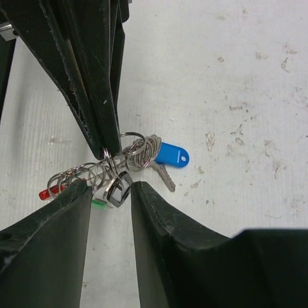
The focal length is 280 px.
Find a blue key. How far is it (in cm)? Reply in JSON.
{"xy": [171, 155], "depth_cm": 28.3}
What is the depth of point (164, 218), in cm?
9.1
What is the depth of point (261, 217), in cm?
28.2
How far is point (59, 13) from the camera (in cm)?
11.3
